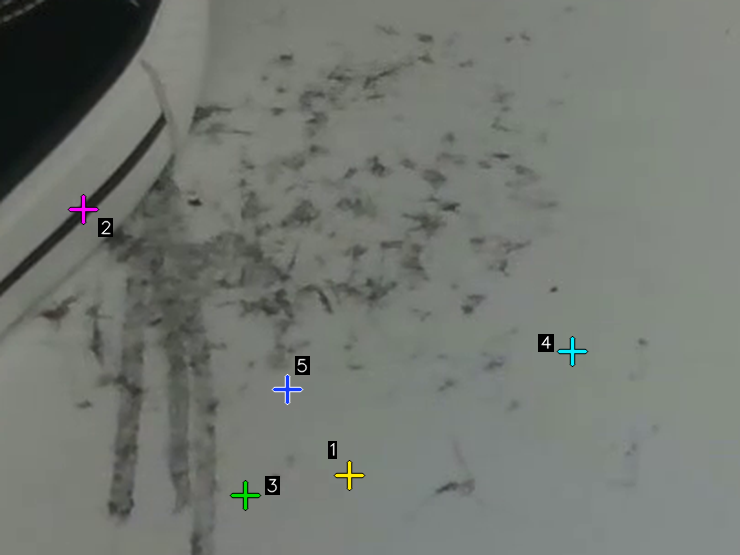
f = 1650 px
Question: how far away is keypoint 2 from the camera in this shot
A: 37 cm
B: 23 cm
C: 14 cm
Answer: A: 37 cm

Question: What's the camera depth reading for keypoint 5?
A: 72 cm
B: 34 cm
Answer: B: 34 cm

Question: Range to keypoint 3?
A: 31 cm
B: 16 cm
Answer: A: 31 cm

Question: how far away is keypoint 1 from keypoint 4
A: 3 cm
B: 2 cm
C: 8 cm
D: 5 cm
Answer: D: 5 cm

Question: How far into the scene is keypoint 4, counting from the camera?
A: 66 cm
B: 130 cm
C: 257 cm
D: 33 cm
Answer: D: 33 cm

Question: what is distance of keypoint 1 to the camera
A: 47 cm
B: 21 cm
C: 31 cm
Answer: C: 31 cm

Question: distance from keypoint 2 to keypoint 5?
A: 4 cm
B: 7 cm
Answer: B: 7 cm

